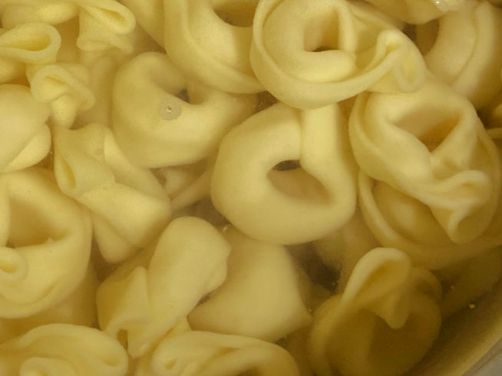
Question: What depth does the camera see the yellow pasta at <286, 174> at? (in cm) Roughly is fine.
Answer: 30cm

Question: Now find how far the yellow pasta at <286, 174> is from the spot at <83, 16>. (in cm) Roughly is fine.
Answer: 5cm

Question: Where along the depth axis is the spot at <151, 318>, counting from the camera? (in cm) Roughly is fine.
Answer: 28cm

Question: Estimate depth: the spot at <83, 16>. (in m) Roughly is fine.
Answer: 0.30m

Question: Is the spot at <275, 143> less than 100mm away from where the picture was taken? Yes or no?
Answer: no

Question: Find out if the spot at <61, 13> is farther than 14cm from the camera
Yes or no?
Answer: yes

